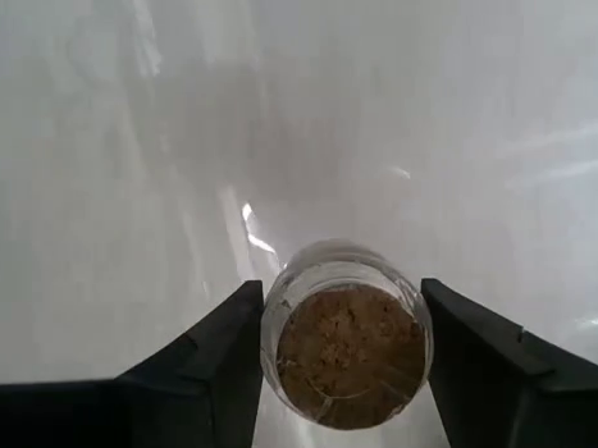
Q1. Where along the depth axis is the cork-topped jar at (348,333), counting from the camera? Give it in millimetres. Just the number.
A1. 82

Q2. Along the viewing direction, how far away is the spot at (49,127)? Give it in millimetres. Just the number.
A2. 197

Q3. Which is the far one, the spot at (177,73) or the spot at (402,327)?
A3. spot at (177,73)

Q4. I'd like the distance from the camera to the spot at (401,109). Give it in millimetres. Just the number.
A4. 221

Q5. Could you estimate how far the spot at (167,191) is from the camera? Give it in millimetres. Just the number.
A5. 214

